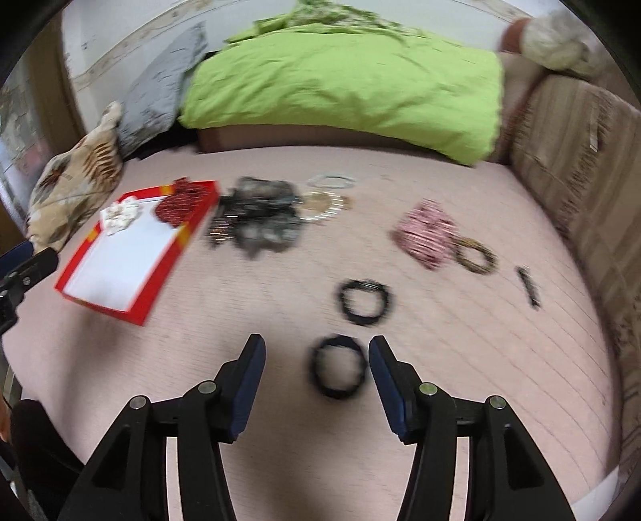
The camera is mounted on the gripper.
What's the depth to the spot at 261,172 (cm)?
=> 43.4 cm
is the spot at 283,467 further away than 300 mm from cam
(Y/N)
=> N
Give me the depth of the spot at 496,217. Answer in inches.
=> 12.4 in
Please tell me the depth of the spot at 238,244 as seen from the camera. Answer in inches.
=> 12.4 in
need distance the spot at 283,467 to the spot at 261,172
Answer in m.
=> 0.458 m
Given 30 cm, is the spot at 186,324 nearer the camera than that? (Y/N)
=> Y
